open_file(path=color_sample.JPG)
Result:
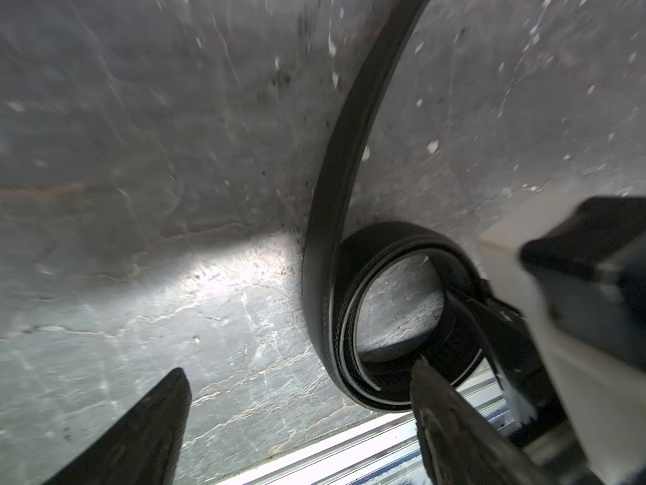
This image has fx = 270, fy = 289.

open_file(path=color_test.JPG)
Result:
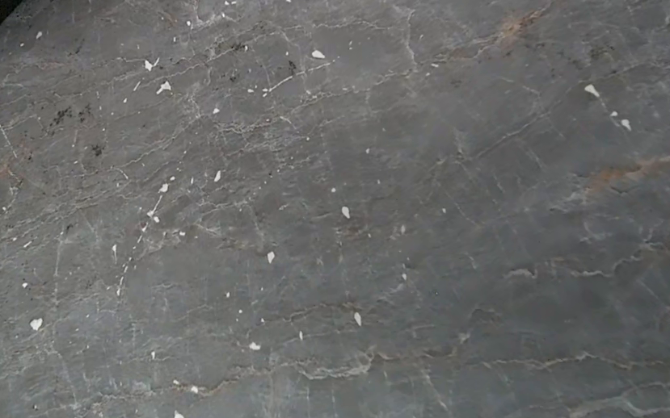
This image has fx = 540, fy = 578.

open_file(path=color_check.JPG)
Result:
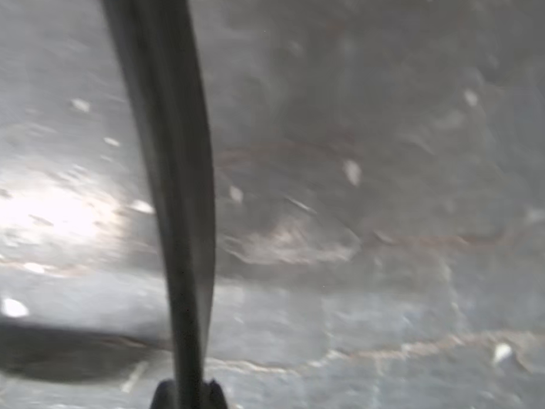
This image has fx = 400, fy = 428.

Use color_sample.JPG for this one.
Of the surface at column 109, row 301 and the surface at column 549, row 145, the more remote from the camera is the surface at column 549, row 145.
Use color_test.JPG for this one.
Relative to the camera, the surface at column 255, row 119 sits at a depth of 351 mm.
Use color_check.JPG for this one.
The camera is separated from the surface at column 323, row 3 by 96 mm.
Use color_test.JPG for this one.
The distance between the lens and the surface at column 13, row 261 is 343 mm.
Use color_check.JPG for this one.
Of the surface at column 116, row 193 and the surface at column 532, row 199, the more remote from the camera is the surface at column 532, row 199.
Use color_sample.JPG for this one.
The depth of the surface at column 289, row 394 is 179 mm.
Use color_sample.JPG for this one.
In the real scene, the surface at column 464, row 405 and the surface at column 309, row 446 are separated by 169 mm, point to point.
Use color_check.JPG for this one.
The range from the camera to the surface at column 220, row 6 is 92 mm.
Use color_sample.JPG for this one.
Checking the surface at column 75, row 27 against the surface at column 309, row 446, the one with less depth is the surface at column 75, row 27.
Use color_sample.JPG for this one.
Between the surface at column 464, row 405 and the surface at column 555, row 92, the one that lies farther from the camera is the surface at column 555, row 92.
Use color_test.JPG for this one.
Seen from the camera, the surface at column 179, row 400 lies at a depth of 306 mm.
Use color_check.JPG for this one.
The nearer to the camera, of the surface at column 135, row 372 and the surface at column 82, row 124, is the surface at column 82, row 124.
